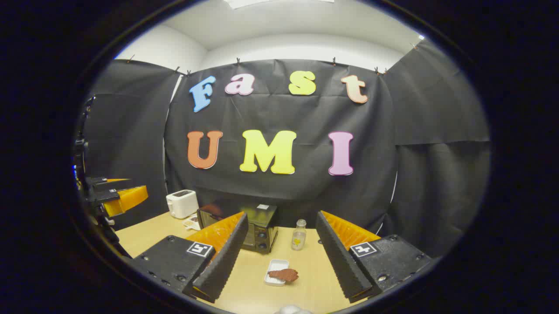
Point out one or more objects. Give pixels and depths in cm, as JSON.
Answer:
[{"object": "small white tray", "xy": [274, 266], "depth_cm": 36.2}]

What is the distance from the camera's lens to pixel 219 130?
917 mm

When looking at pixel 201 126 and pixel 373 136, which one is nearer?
pixel 373 136

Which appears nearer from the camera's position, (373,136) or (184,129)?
(373,136)

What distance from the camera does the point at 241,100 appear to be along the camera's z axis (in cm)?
90.1

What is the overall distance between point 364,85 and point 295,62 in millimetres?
583

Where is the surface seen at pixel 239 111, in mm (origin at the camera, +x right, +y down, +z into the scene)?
(-291, -399, 912)

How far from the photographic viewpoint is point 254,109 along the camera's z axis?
0.903 meters

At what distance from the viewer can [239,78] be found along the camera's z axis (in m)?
0.889

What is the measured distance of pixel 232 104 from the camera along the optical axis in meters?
0.910

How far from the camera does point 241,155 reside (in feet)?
2.996

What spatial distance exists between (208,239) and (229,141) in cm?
91.1

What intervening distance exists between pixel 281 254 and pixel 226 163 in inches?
28.69

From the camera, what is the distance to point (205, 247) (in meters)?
0.065

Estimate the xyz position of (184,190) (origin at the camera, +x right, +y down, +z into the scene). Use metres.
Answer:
(-0.690, 0.245, 0.818)

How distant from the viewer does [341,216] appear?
0.819 metres

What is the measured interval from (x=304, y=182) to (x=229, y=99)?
2.817 feet
